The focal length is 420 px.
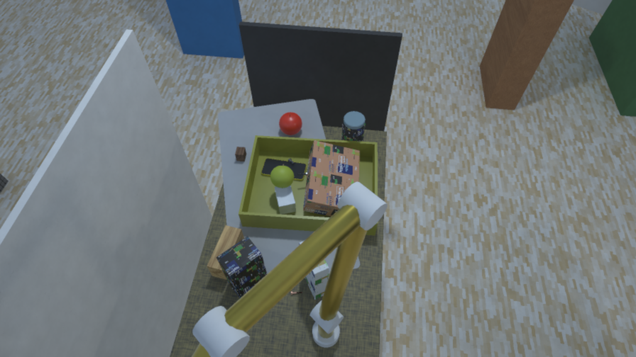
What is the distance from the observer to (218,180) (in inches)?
96.05

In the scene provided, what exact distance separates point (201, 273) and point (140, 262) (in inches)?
15.92

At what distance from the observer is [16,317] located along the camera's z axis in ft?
2.985

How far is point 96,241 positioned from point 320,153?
2.288 feet

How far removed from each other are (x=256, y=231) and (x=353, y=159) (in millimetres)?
378

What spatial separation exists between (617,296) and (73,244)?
2343mm

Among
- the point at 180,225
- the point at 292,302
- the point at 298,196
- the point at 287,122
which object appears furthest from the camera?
the point at 180,225

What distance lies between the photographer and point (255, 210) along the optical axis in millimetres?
1284

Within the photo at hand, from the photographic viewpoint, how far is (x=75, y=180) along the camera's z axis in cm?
106.2

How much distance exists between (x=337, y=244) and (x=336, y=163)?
690 millimetres

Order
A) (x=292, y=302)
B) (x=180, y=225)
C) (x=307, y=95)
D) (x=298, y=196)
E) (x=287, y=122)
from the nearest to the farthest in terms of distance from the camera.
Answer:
(x=292, y=302) → (x=298, y=196) → (x=287, y=122) → (x=307, y=95) → (x=180, y=225)

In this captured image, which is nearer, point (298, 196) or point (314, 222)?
point (314, 222)

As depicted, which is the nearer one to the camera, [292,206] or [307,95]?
[292,206]

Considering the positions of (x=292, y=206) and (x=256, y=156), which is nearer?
(x=292, y=206)

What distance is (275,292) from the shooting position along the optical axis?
1.885 feet

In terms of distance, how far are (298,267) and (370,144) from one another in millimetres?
818

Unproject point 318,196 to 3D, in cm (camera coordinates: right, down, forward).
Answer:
(0.1, 5.3, 120.7)

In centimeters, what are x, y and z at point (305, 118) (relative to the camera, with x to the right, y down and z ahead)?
(-4.5, -21.8, 151.0)

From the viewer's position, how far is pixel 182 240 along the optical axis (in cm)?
180.8

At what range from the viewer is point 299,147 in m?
1.388

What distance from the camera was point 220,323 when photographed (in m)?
0.552

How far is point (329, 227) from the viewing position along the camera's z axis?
2.013 ft

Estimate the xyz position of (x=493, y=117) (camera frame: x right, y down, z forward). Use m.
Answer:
(1.152, -0.403, 2.722)
